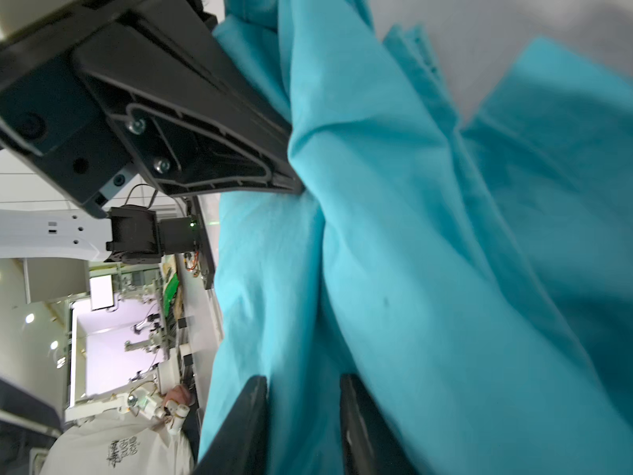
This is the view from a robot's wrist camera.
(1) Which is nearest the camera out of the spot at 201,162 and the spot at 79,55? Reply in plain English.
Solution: The spot at 79,55, it seems.
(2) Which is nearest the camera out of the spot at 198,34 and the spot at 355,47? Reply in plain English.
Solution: The spot at 355,47, it seems.
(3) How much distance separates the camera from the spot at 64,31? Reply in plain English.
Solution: Roughly 9 centimetres from the viewpoint.
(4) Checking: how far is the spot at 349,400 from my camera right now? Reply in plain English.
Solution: The spot at 349,400 sits about 8 centimetres away.
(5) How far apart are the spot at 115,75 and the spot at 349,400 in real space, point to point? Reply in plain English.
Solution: Straight line: 12 centimetres.
